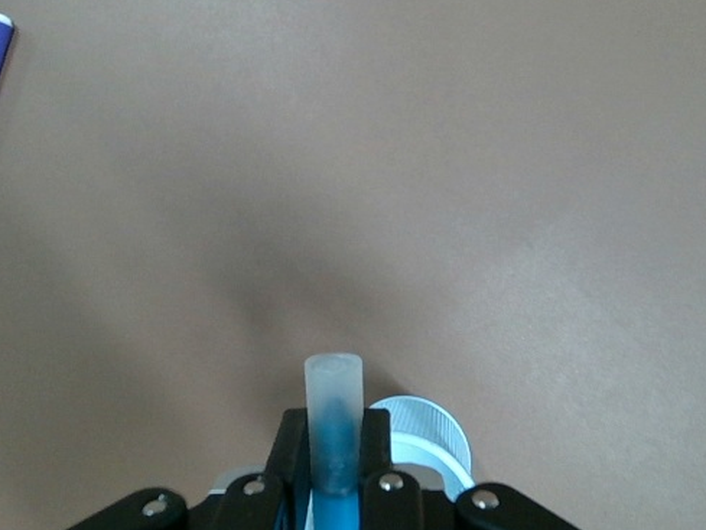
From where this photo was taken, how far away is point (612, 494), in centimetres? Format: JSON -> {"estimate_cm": 35}
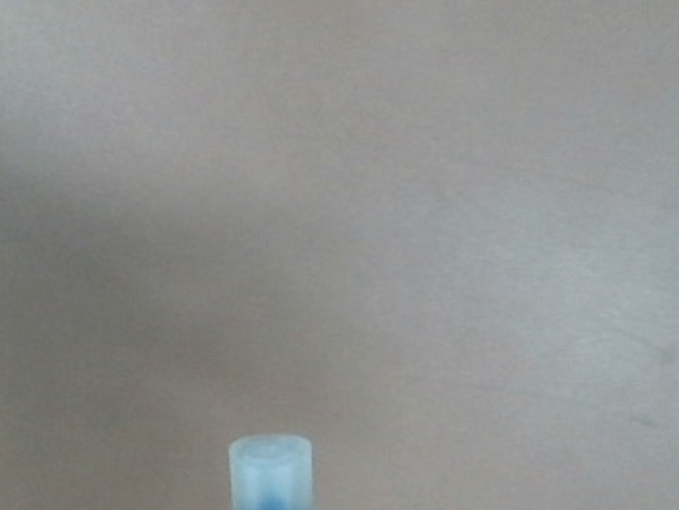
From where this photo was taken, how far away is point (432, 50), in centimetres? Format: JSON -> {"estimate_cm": 40}
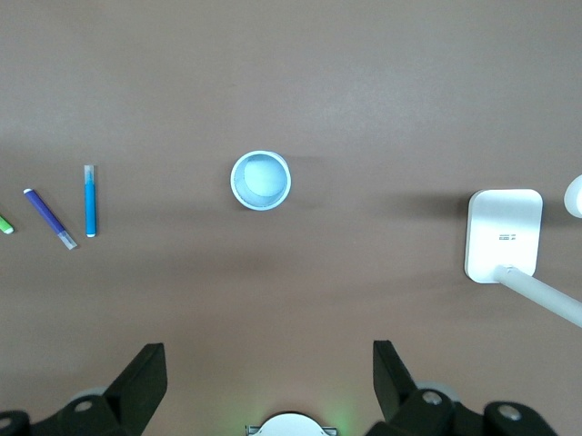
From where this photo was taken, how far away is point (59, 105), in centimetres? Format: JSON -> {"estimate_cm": 61}
